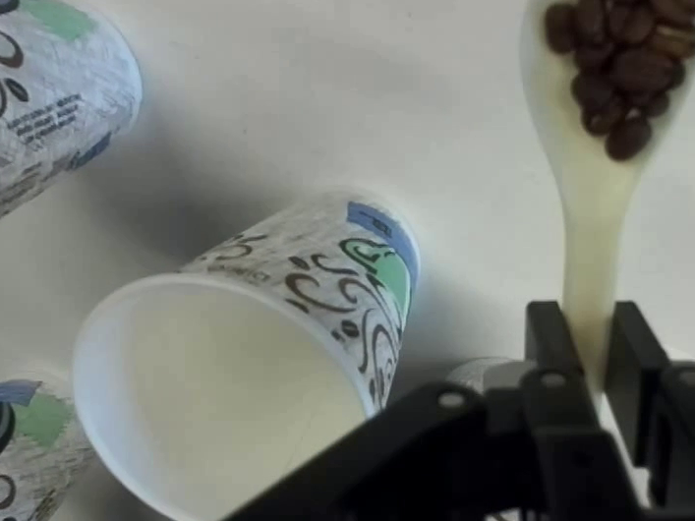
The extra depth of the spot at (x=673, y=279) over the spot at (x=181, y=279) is 7.3 centimeters.
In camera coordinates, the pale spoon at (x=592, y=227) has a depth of 15.9 centimeters.
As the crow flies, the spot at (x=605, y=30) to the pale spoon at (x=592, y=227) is 4.4 centimeters.
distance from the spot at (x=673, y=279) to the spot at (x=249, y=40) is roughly 18.5 centimeters
